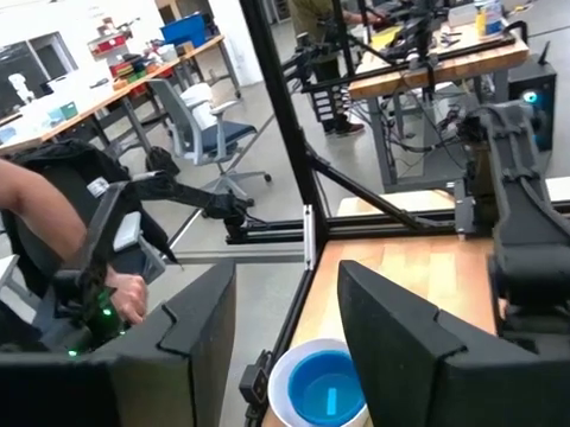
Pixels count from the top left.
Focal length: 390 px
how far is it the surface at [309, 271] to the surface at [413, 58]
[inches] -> 57.7 inches
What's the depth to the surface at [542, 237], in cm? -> 34.8 centimeters
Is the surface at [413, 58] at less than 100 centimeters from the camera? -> No
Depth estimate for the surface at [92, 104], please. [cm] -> 333.9 centimeters
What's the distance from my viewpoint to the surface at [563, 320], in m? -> 0.335 meters
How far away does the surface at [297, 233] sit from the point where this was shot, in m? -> 0.994 meters
